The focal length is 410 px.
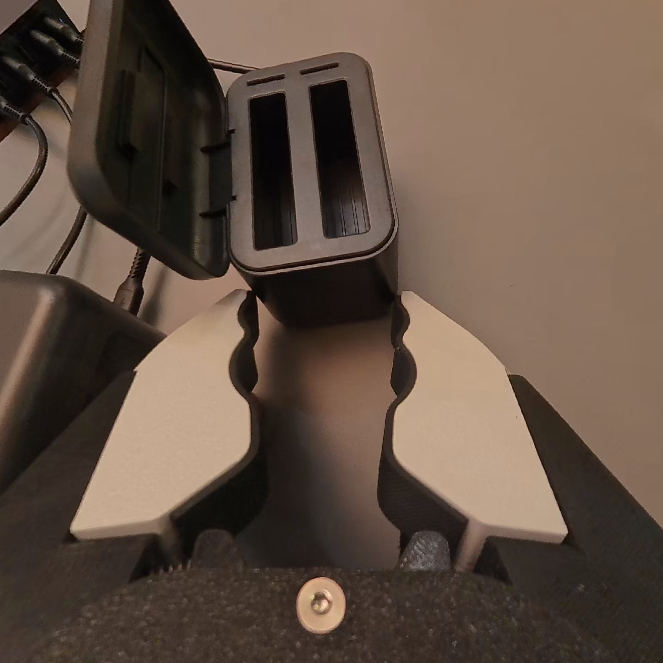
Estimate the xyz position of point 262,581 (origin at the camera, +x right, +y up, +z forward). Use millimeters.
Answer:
(-9, -31, 51)

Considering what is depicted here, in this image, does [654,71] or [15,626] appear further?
[654,71]

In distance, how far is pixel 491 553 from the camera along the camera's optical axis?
0.061 m

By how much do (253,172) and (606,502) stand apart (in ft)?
0.370

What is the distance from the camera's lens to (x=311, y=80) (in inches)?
4.93

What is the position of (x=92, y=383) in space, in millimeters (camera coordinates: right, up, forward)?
(-62, -13, 104)

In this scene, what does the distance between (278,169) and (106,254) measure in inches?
3.73

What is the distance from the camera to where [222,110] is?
0.132 m

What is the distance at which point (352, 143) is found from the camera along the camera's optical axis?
13.6 cm

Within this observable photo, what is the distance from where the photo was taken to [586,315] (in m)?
0.141

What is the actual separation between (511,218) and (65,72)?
0.248 m

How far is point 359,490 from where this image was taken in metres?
0.134

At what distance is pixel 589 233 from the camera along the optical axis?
0.150m

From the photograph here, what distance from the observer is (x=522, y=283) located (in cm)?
14.8

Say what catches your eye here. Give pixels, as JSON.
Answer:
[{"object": "black charger", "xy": [323, 177]}]

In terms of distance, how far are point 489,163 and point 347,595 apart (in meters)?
0.166
